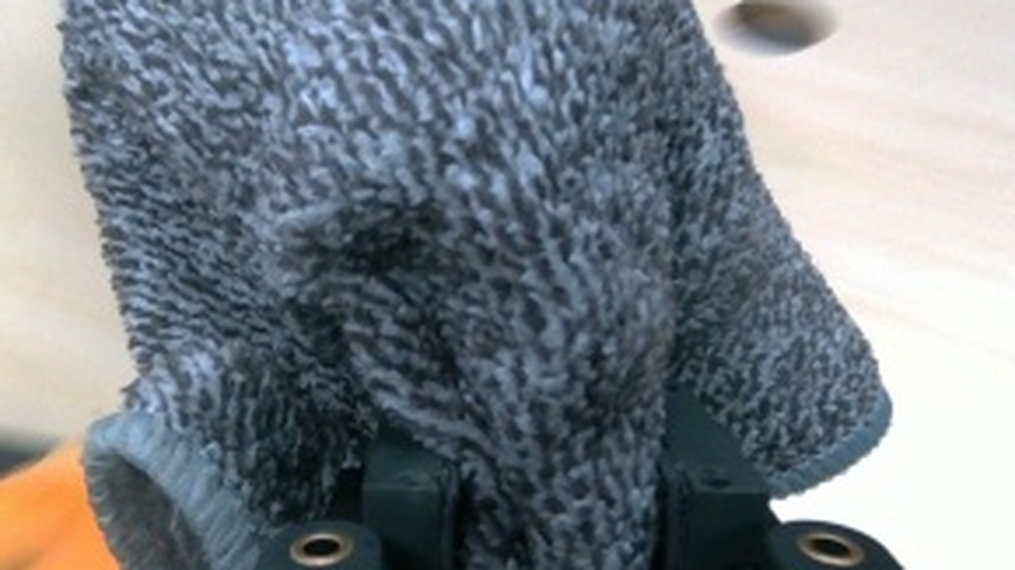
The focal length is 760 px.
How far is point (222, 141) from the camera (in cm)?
8.3
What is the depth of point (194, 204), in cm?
9.1
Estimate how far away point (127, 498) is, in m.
0.096
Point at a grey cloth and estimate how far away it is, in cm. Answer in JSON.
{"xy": [449, 243], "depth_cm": 7.2}
